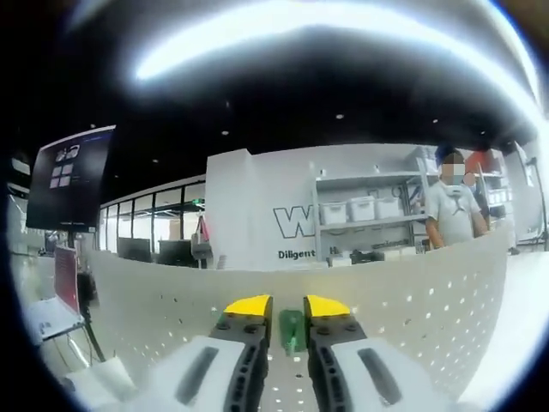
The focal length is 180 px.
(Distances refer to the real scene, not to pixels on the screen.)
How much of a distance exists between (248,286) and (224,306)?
0.114 ft

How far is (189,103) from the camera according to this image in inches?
67.57

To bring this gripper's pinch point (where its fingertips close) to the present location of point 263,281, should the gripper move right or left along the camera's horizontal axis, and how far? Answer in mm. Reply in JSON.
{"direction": "left", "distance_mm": 29}

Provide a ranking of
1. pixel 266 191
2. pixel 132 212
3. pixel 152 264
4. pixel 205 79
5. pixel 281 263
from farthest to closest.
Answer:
pixel 132 212 > pixel 266 191 > pixel 281 263 > pixel 205 79 > pixel 152 264

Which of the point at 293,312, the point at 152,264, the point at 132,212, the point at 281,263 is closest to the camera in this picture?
the point at 293,312

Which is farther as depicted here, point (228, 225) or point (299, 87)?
point (228, 225)

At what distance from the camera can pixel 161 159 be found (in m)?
2.75

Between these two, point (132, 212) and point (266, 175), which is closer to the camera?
point (266, 175)

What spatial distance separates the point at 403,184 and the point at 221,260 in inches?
119.59

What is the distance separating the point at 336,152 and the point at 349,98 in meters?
0.97

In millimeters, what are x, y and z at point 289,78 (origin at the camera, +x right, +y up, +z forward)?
(47, 1422, 1573)

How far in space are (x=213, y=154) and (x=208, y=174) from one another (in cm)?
38.7

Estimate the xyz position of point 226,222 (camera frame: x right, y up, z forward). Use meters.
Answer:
(-0.896, -0.177, 2.659)

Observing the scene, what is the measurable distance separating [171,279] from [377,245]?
260.7 cm

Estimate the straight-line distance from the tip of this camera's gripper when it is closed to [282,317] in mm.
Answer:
37

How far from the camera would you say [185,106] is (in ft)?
5.76

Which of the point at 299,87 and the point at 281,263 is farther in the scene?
the point at 281,263

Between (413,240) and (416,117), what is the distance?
1.88 meters

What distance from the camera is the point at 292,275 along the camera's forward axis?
5.44 inches

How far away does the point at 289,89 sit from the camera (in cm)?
173.4

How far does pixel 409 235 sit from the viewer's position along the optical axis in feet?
7.34

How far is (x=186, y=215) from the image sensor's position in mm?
3646

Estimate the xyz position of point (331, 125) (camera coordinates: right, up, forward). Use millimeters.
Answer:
(664, 1221, 2340)

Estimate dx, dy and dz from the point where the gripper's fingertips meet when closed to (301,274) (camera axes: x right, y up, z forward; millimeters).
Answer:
(2, 6, 10)

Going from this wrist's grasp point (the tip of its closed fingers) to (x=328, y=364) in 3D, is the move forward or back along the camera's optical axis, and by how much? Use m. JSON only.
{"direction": "back", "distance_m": 0.078}

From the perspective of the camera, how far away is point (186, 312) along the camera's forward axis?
0.487 ft

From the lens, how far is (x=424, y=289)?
0.12 metres
